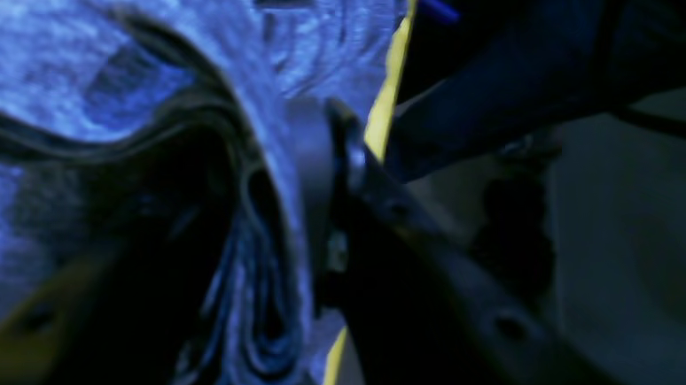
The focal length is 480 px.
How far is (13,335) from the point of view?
0.056 m

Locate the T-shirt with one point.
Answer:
[111, 21]

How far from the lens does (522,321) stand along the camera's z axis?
6.7 cm

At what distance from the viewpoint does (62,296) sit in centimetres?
6.3

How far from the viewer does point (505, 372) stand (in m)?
0.060

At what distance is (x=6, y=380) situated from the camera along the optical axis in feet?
0.164

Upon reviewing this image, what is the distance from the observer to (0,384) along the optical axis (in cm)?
4.9

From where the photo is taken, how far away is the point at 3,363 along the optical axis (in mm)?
52

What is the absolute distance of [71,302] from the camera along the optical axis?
62mm
